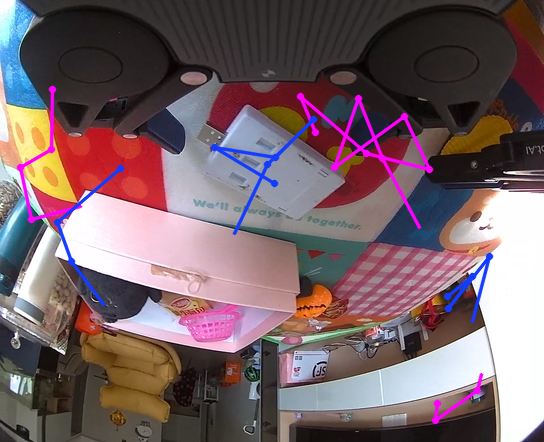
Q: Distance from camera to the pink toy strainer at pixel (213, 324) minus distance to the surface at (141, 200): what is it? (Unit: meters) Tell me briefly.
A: The pink toy strainer at pixel (213, 324) is 0.082 m farther back.
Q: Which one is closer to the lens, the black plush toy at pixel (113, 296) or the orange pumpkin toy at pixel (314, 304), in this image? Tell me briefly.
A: The black plush toy is closer to the camera.
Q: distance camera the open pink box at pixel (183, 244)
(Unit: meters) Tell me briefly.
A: It's roughly 0.184 m from the lens.
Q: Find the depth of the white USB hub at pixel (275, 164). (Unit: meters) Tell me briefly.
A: About 0.130 m from the camera.
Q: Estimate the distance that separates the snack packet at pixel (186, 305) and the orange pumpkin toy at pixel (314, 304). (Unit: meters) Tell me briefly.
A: It comes to 0.145 m.
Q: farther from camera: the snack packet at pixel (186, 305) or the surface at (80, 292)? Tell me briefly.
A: The snack packet at pixel (186, 305) is deeper.
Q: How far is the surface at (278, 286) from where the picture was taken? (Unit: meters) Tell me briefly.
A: Estimated at 0.194 m.
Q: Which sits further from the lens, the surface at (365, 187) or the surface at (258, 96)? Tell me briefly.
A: Probably the surface at (365, 187).
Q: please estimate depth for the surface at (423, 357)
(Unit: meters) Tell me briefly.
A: 0.771 m, roughly.
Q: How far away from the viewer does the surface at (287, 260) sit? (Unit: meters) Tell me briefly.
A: Roughly 0.212 m.
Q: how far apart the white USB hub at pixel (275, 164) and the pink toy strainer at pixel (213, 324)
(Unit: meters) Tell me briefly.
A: It comes to 0.221 m.
